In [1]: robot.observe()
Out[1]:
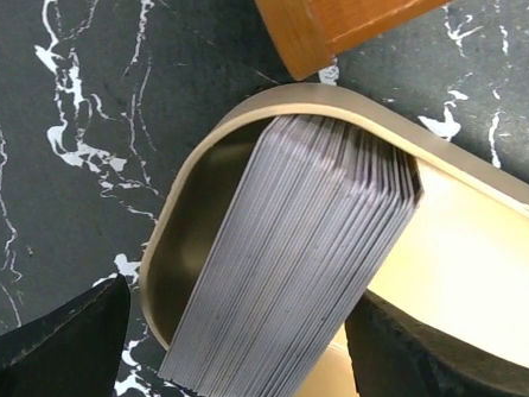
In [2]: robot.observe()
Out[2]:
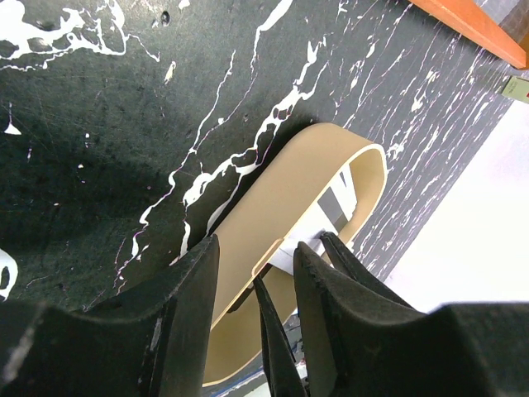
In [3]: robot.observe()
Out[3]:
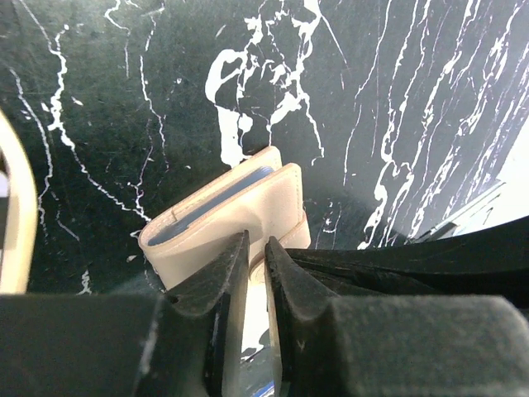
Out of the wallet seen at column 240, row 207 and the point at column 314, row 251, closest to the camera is the wallet seen at column 240, row 207.
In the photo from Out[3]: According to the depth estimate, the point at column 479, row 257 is 10.3 centimetres from the camera.
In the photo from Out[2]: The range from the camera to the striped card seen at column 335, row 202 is 22.4 centimetres.
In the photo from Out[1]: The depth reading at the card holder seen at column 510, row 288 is 17.5 centimetres.
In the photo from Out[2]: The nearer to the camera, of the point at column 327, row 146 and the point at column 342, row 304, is the point at column 342, row 304.
